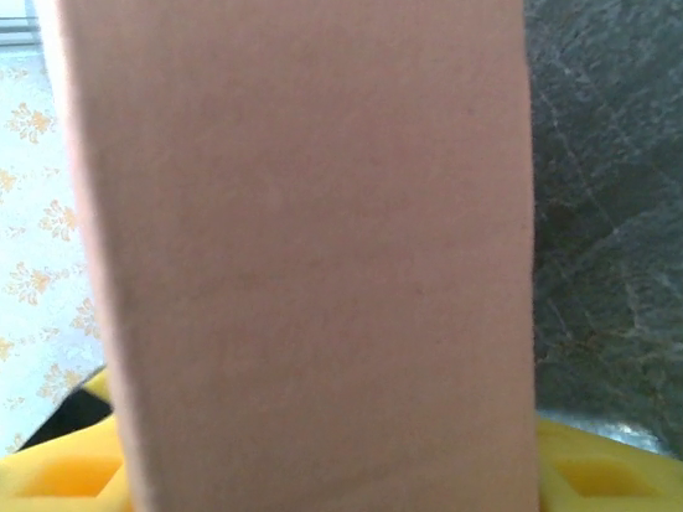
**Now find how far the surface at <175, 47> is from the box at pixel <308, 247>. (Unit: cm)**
Going straight from the box at pixel <308, 247> to the surface at <175, 47> covers 2.1 centimetres.

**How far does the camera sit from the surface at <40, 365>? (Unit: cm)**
Relative to the camera, the surface at <40, 365> sits at a depth of 63.0 centimetres.

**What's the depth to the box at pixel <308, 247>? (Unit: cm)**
From the look of it, the box at pixel <308, 247> is 4.7 centimetres from the camera.

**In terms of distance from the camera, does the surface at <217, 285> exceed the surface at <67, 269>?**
No

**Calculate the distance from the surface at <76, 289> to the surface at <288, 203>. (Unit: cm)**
The surface at <76, 289> and the surface at <288, 203> sit about 71.4 centimetres from each other.

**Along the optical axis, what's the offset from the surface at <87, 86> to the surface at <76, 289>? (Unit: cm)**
Depth-wise, the surface at <76, 289> exceeds the surface at <87, 86> by 62.1 centimetres.

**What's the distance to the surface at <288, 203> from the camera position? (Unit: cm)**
The depth at the surface at <288, 203> is 4.6 centimetres.

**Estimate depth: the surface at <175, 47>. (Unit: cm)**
The surface at <175, 47> is at a depth of 4.2 centimetres.

